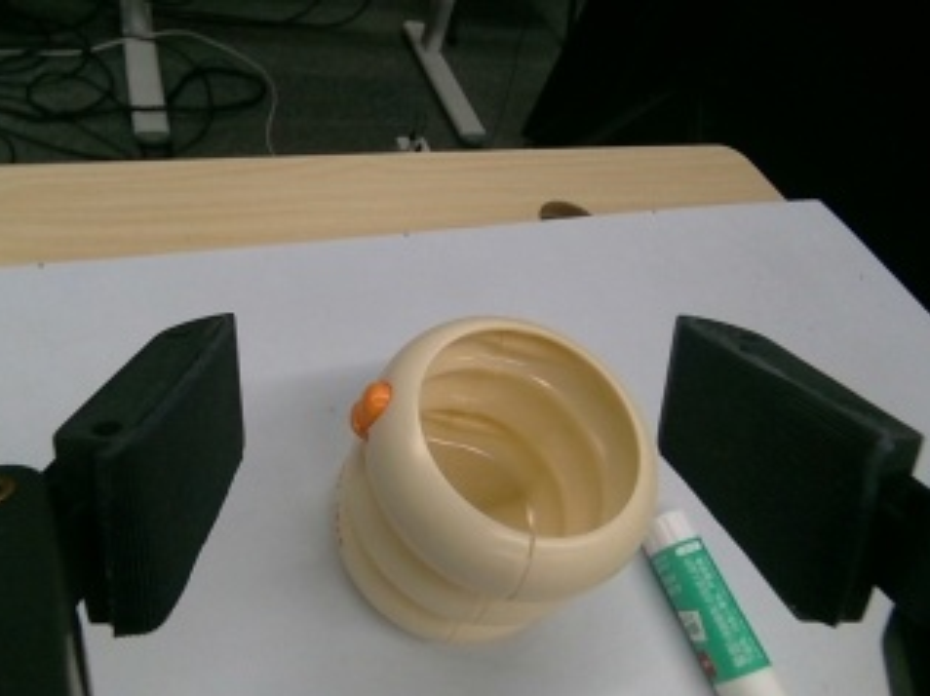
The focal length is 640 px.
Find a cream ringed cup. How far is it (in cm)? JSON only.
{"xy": [495, 475], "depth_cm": 28.4}
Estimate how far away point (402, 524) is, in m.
0.20
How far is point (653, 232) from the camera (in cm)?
45.1
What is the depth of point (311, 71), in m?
1.56
